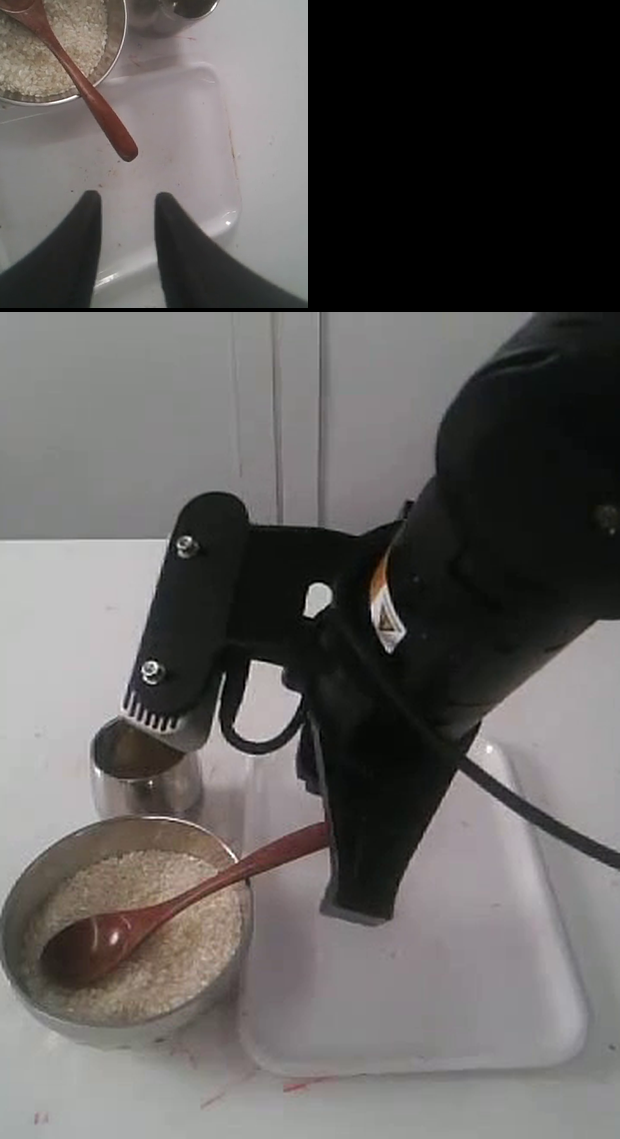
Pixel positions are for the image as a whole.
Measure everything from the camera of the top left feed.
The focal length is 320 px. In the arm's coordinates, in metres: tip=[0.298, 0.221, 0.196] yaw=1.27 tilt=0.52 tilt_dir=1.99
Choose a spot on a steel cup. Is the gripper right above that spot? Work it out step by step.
Steel cup: pixel (157, 21)
Spot straight below the gripper: (42, 170)
Error right in the picture: about 0.089 m
Error up in the picture: about 0.134 m
Picture right, in the arm's axes = (cos(yaw), sin(yaw)) = (cos(1.27), sin(1.27)) = (0.296, 0.955)
Picture up, in the arm's axes = (-sin(yaw), cos(yaw)) = (-0.955, 0.296)
Move = error right * picture right + error up * picture up = 0.089 * (0.296, 0.955) + 0.134 * (-0.955, 0.296) = (-0.102, 0.125) m
Target = tip + move = (0.298, 0.221) + (-0.102, 0.125) = (0.196, 0.346) m
Length of the move = sqrt((-0.102)^2 + 0.125^2) = 0.161 m
Lined up (within 0.02 m)? 0.161 >= 0.02, so no
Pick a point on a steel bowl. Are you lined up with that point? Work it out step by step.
Steel bowl: pixel (112, 54)
Spot straight below the gripper: (42, 170)
Error right in the picture: about 0.044 m
Error up in the picture: about 0.097 m
Picture right, in the arm's axes = (cos(yaw), sin(yaw)) = (cos(1.27), sin(1.27)) = (0.296, 0.955)
Picture up, in the arm's axes = (-sin(yaw), cos(yaw)) = (-0.955, 0.296)
Move = error right * picture right + error up * picture up = 0.044 * (0.296, 0.955) + 0.097 * (-0.955, 0.296) = (-0.080, 0.071) m
Target = tip + move = (0.298, 0.221) + (-0.080, 0.071) = (0.218, 0.292) m
Length of the move = sqrt((-0.080)^2 + 0.071^2) = 0.107 m
Lined up (within 0.02 m)? 0.107 >= 0.02, so no
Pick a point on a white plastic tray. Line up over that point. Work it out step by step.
White plastic tray: pixel (190, 164)
Spot straight below the gripper: (42, 170)
Error right in the picture: about 0.166 m
Error up in the picture: about 0.002 m
Picture right, in the arm's axes = (cos(yaw), sin(yaw)) = (cos(1.27), sin(1.27)) = (0.296, 0.955)
Picture up, in the arm's axes = (-sin(yaw), cos(yaw)) = (-0.955, 0.296)
Move = error right * picture right + error up * picture up = 0.166 * (0.296, 0.955) + 0.002 * (-0.955, 0.296) = (0.047, 0.159) m
Target = tip + move = (0.298, 0.221) + (0.047, 0.159) = (0.345, 0.380) m
Length of the move = sqrt(0.047^2 + 0.159^2) = 0.166 m
Lined up to begin with (within 0.02 m)? 0.166 >= 0.02, so no
